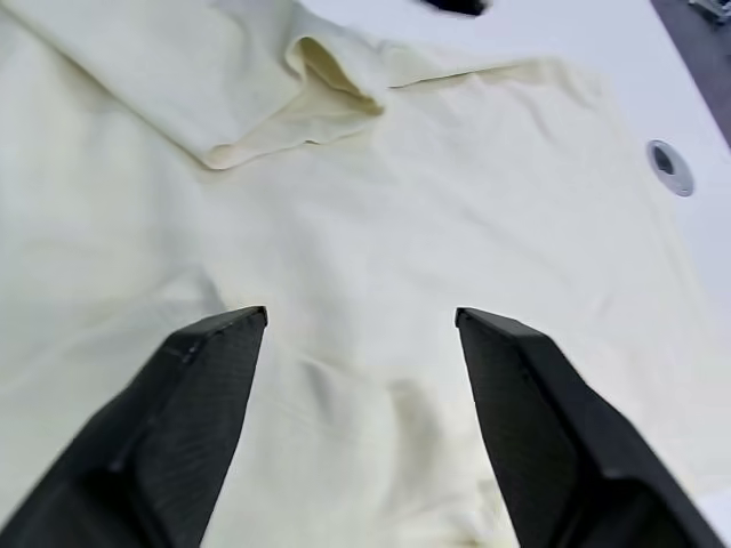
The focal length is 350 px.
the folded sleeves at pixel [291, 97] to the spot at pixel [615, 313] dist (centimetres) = 22.8
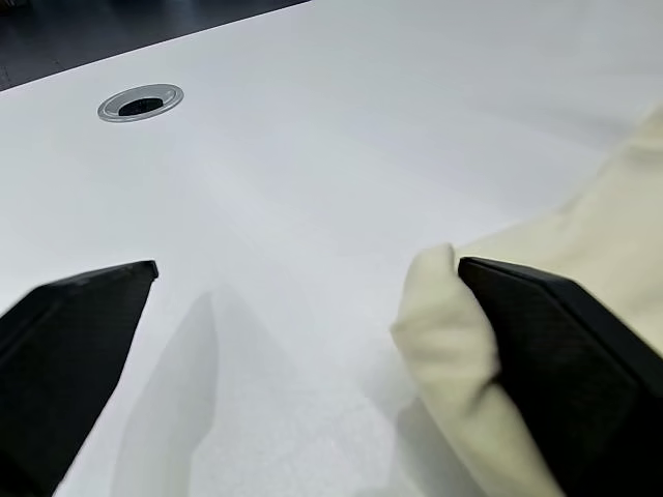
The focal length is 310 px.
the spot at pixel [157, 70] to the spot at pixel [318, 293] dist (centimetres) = 31.5
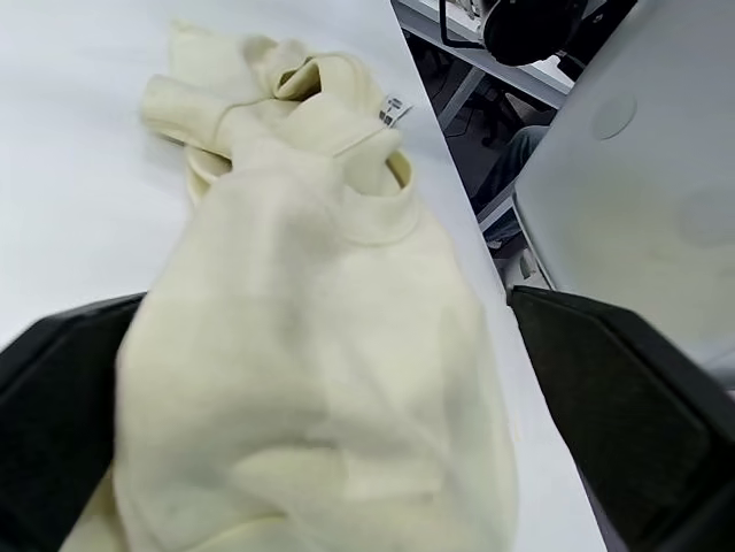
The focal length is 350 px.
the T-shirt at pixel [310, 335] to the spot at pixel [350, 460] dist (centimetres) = 2.8
